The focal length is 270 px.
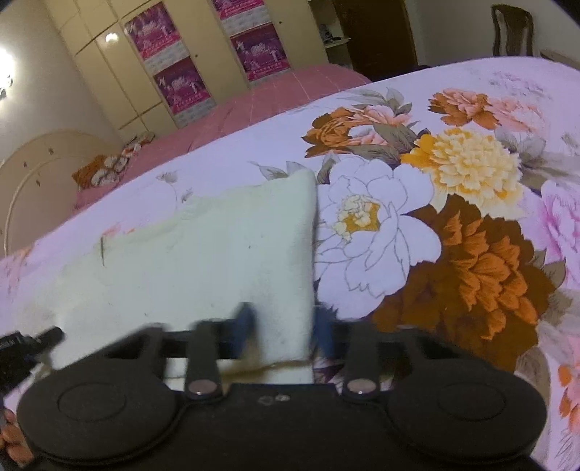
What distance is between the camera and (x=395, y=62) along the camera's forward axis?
7.611 feet

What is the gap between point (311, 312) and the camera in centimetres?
14.3

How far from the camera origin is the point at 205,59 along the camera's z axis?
1795mm

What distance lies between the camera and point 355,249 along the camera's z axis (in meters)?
0.18

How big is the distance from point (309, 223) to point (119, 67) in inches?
102.50

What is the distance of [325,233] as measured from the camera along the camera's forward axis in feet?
0.65

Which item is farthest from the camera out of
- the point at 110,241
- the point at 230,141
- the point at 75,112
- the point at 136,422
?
the point at 75,112

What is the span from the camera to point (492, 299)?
0.12 metres

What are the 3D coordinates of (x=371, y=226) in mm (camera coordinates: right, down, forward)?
(62, -15, 186)

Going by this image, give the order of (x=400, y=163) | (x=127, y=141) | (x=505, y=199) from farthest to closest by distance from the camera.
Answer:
1. (x=127, y=141)
2. (x=400, y=163)
3. (x=505, y=199)

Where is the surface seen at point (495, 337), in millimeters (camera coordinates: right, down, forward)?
(111, 48, 105)

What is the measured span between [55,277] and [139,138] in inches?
89.66

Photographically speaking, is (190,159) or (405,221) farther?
(190,159)

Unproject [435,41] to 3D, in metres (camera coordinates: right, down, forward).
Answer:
(1.625, -2.225, 1.918)

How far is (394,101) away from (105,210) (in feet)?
1.61

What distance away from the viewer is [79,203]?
139.7cm

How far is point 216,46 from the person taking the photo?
1735mm

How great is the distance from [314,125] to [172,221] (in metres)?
0.21

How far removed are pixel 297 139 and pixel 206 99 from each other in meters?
2.23

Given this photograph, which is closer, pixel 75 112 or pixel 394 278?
pixel 394 278

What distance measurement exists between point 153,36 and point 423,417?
2603mm

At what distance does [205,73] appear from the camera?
188.6 cm

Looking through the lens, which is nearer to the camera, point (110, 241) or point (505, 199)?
point (505, 199)
